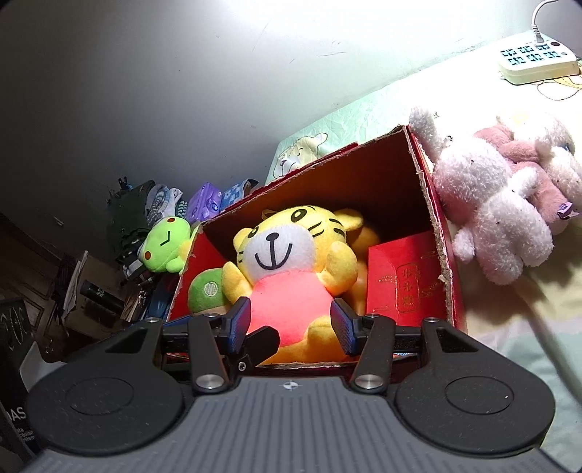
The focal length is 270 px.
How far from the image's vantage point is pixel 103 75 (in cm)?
53.7

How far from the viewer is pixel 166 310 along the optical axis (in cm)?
60.1

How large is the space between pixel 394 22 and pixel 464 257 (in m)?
0.51

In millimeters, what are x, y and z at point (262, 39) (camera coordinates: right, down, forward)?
(-67, -431, 478)

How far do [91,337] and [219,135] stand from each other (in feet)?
3.36

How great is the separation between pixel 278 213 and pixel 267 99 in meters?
0.45

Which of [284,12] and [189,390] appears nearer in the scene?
[189,390]

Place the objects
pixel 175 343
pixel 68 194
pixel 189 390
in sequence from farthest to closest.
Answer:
1. pixel 68 194
2. pixel 175 343
3. pixel 189 390

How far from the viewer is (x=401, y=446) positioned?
0.117ft

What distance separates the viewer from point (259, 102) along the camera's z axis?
2.005 ft

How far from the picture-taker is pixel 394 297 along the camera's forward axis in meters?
0.22

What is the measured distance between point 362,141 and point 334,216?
10.24 inches

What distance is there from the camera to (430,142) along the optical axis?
0.20 metres

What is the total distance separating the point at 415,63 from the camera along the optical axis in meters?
0.47

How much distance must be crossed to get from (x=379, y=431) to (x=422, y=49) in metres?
0.65

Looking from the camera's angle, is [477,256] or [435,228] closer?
[435,228]

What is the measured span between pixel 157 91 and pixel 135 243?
0.43 metres

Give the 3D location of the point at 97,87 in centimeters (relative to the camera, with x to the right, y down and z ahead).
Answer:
(-59.2, -45.1, 57.0)

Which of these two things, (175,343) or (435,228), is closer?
(175,343)

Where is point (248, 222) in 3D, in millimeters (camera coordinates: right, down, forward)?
(-54, -17, 336)

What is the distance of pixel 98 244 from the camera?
53.61 inches

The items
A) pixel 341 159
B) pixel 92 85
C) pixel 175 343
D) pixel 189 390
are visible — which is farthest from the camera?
pixel 92 85

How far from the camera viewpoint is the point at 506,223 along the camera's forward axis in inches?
6.13
